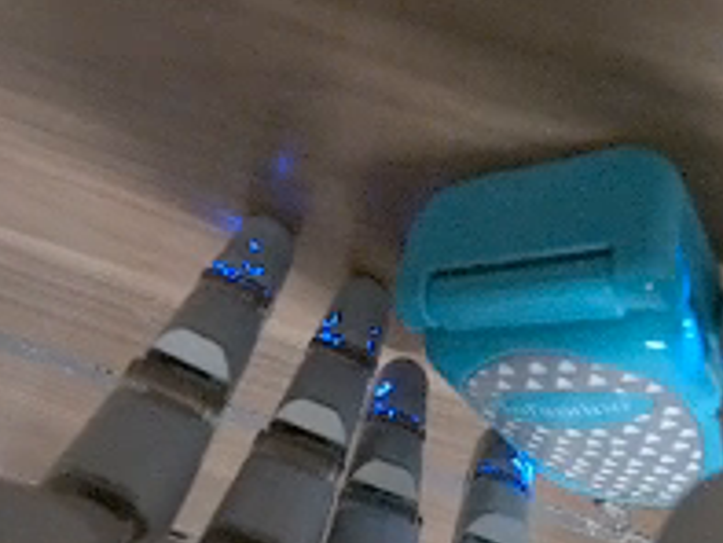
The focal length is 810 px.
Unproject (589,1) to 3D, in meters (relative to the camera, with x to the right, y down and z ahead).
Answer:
(0.028, -0.030, 0.105)

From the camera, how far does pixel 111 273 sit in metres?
0.192

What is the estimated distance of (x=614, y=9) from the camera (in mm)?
104

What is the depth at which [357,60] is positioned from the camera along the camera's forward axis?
0.121 meters

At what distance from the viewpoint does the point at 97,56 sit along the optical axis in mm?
134

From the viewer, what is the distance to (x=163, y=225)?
0.169m

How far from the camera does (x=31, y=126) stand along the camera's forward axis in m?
0.154

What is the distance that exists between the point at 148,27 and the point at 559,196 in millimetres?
64

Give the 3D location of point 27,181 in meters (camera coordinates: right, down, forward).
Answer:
(-0.067, -0.016, 0.170)

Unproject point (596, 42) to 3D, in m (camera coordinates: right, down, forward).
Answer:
(0.030, -0.026, 0.108)

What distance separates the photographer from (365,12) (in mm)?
114

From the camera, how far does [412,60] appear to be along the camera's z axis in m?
0.118

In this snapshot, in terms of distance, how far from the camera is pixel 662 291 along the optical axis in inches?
4.03
